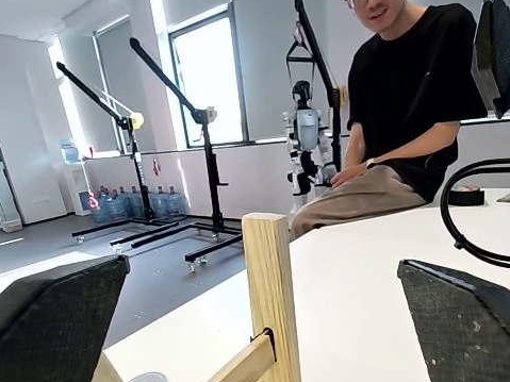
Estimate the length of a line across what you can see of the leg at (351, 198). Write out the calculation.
True size ~ 35.5 cm
Edges: (298, 212), (406, 184)
Apparent size = sqrt((406 - 298)**2 + (212 - 184)**2) = 112 px
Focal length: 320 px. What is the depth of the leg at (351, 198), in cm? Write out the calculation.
Distance from the camera = focal length * true size / apparent size = 320 * 35.5 / 112 = 101.4 cm
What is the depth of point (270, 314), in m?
0.221
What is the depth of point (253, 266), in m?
0.214
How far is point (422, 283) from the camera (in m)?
0.085
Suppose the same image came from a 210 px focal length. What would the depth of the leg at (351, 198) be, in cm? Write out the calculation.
Distance from the camera = focal length * true size / apparent size = 210 * 35.5 / 112 = 66.6 cm
